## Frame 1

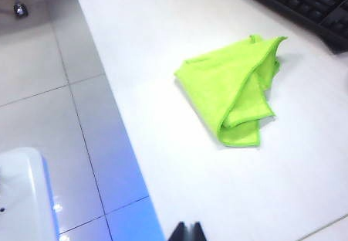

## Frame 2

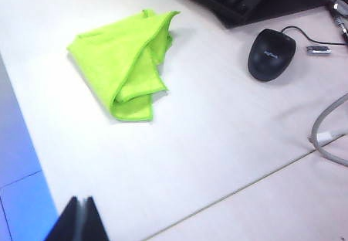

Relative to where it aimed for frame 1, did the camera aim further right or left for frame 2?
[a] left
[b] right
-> b
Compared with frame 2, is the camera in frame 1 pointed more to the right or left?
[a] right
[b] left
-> b
